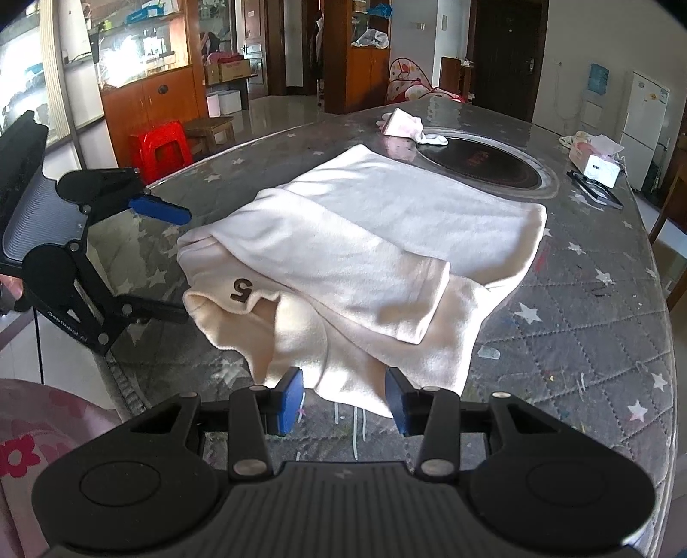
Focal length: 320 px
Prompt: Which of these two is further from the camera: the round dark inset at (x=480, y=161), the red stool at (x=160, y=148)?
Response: the red stool

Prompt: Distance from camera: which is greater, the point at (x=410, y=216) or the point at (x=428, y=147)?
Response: the point at (x=428, y=147)

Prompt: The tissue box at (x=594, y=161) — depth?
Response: ~45.0 centimetres

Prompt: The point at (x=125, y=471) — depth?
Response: ~4.5 centimetres

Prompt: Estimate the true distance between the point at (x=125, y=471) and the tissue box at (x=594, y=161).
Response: ~75.1 centimetres

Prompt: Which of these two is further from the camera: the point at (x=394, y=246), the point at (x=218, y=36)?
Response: the point at (x=218, y=36)

